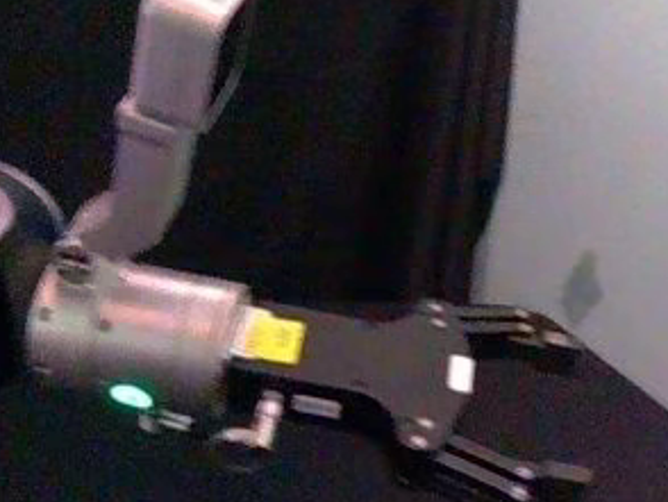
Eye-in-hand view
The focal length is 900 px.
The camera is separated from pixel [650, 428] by 636 mm.
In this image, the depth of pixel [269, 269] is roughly 1014 mm.
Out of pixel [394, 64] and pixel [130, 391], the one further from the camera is pixel [394, 64].
